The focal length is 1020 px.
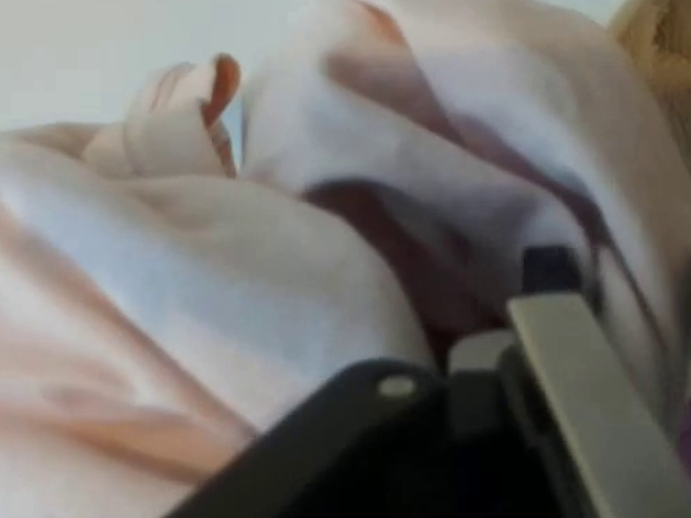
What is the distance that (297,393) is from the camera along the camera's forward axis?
14.2cm

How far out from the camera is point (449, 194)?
0.510 feet

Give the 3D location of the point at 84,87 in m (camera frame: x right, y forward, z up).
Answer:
(-0.085, 0.343, 0.057)

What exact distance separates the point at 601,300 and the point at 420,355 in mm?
29

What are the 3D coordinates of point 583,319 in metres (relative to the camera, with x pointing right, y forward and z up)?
(0.031, 0.130, -0.008)

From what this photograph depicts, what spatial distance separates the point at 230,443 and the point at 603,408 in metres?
0.061

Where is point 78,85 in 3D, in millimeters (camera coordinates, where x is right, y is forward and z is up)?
(-86, 342, 57)

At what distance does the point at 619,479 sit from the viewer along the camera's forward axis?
9.4 centimetres

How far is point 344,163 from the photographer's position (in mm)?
158

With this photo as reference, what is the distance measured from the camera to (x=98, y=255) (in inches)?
5.93

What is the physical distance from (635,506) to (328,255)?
0.068 m

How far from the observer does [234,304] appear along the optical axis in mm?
145

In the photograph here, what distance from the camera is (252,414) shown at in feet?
0.474

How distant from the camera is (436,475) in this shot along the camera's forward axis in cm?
11.7

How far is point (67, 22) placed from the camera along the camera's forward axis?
33.4 centimetres
